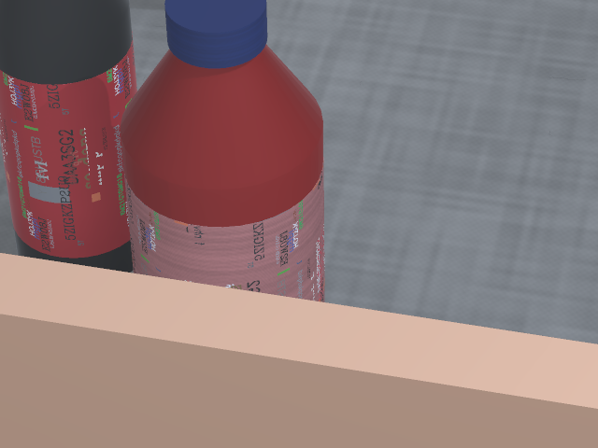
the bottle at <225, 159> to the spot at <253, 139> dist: 1 centimeter
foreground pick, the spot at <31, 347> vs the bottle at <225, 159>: the spot at <31, 347>
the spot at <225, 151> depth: 60 centimeters
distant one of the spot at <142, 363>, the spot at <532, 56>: the spot at <532, 56>
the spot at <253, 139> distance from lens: 60 centimeters
